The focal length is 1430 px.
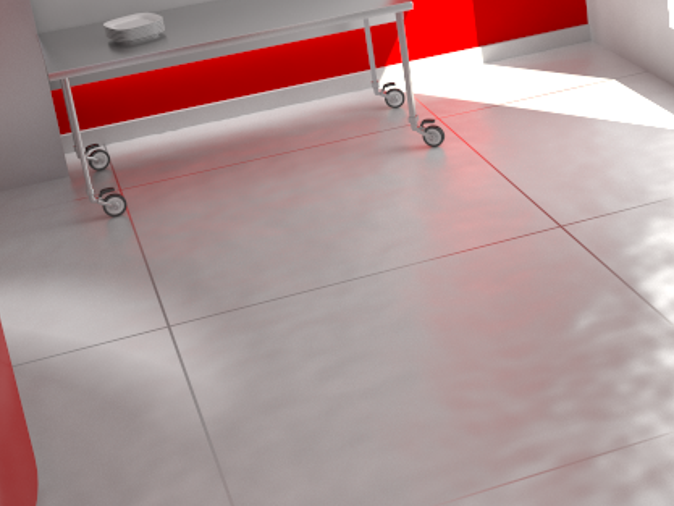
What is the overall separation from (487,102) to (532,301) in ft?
7.15

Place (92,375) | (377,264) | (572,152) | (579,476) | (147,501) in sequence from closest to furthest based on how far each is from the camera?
(579,476) < (147,501) < (92,375) < (377,264) < (572,152)

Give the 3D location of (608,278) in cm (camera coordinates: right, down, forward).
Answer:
(95, 9, 497)

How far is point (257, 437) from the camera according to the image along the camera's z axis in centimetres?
439

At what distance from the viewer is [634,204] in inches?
217

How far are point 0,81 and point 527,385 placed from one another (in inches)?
127

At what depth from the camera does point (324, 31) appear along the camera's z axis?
6.91 m

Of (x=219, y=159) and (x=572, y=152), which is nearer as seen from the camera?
(x=572, y=152)

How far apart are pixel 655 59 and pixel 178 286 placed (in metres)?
2.75

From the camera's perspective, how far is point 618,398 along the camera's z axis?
4.25 metres

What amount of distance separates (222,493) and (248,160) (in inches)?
107

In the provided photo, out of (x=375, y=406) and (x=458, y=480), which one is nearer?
(x=458, y=480)

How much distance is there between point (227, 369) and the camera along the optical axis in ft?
15.8

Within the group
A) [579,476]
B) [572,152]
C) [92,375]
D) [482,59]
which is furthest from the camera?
[482,59]

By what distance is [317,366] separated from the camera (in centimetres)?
473

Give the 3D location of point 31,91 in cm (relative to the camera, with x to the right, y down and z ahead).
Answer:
(-137, -73, 661)

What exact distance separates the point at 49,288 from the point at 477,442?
2144mm

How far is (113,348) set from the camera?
16.7 ft

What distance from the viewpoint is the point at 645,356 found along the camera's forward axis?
444 cm

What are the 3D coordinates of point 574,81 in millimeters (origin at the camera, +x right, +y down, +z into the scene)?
(1173, -844, 6993)

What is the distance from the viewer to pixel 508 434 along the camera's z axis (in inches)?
164

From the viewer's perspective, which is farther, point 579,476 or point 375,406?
point 375,406

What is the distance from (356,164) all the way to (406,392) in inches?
81.6
